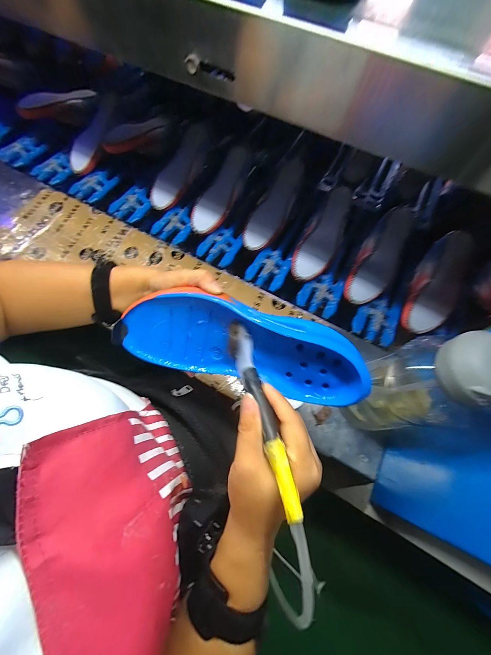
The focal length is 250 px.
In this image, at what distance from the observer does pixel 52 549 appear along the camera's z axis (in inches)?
5.47

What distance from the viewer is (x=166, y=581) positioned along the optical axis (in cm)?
17.7

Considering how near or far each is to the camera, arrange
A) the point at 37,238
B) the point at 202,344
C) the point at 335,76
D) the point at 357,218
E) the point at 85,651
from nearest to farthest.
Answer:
the point at 85,651 → the point at 202,344 → the point at 335,76 → the point at 37,238 → the point at 357,218

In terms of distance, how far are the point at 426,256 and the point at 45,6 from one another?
3.347 feet

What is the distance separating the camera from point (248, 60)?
1.441 feet

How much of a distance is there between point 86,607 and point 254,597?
4.68 inches

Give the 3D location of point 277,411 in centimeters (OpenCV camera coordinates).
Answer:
(2.7, 7.0, 21.1)

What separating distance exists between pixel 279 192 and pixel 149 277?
506 millimetres

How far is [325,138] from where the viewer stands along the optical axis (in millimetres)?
714

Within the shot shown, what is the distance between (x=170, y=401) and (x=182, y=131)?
779 mm

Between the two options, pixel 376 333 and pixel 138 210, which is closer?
pixel 376 333

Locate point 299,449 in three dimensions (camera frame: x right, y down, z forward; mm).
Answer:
(41, 93, 194)

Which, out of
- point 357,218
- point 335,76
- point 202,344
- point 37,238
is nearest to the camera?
point 202,344

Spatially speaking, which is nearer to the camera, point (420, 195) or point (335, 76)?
point (335, 76)

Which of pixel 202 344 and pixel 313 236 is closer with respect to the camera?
pixel 202 344

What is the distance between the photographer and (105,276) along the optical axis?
30.8 cm

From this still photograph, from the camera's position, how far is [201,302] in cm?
26.7

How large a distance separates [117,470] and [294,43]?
67.3 centimetres

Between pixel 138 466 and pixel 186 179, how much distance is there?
0.708 meters

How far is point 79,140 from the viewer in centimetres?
70.9

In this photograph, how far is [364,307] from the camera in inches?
24.15

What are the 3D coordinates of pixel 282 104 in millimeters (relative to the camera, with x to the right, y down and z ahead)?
(88, -527, 588)

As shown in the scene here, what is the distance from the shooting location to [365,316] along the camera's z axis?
1.984 feet
